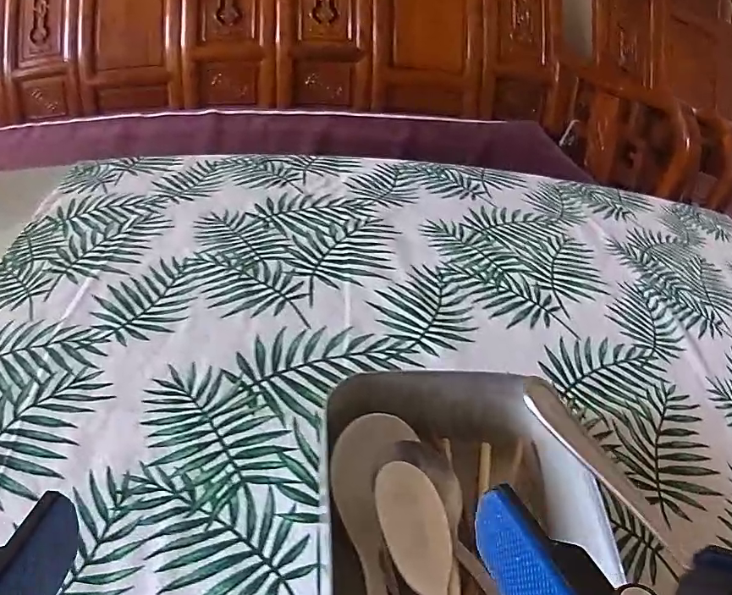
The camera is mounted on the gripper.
If I'm looking through this camera, how far away is pixel (417, 550), in cm? Format: JSON
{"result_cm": 20.7}
Can you see whether pixel (542, 3) or pixel (364, 315) is farther from the camera? Format: JSON
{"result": "pixel (542, 3)"}
How far from the camera would you say pixel (332, 252) is, in cm? Format: JSON
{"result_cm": 42.6}
200 cm — is pixel (182, 78) closer than that to the camera? Format: JSON
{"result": true}
camera distance: pixel (597, 306) less than pixel (390, 367)? Format: JSON
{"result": false}
